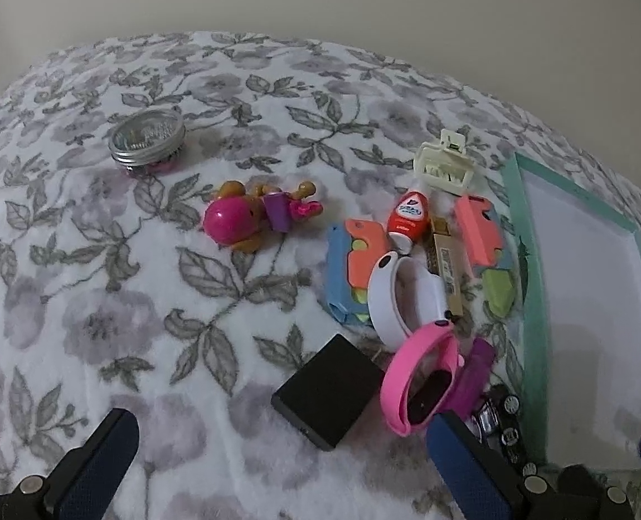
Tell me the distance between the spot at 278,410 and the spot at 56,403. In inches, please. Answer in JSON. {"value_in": 5.9}
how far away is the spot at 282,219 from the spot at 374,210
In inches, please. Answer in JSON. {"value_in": 3.2}
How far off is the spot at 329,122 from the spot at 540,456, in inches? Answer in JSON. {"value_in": 13.2}
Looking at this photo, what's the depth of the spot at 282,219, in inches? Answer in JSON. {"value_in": 8.9}
